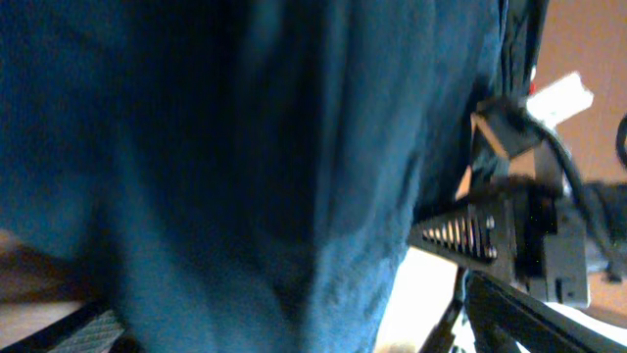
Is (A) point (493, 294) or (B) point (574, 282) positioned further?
(B) point (574, 282)

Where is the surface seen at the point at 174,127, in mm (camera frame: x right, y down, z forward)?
(-38, -13, 86)

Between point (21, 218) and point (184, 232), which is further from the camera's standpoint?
point (184, 232)

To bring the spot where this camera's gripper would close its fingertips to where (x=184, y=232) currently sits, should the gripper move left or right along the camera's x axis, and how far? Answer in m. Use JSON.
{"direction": "left", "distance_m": 0.037}

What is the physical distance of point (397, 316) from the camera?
30.0 cm

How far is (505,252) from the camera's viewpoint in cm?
20.8

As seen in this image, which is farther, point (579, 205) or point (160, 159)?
point (579, 205)

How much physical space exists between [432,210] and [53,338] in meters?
0.233

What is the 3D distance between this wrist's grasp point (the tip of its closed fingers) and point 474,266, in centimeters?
17.2

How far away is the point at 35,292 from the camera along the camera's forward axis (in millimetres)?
76

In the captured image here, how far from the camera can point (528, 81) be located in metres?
0.525

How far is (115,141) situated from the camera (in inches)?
3.13

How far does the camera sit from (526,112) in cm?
19.9

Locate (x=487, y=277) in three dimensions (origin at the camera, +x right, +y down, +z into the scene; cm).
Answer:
(4.7, 2.8, 8.7)

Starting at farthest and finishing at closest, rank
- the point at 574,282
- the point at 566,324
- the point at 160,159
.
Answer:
the point at 574,282 > the point at 160,159 > the point at 566,324

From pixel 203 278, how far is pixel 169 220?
0.072 ft

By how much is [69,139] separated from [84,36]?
2.4 cm

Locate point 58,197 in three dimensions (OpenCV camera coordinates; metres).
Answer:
(-0.061, 0.005, 0.075)

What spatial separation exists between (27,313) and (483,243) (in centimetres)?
23.8

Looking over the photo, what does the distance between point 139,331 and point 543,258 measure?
0.689ft

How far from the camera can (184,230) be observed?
93 millimetres

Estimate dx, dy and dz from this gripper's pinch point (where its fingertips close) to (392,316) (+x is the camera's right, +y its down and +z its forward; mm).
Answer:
(71, 93, 194)

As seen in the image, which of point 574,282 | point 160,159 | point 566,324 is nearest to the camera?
point 566,324

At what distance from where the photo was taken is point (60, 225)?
7.7 centimetres

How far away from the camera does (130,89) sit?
79mm

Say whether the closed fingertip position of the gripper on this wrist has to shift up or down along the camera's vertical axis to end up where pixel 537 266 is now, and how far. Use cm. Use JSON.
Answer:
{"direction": "down", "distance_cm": 2.1}
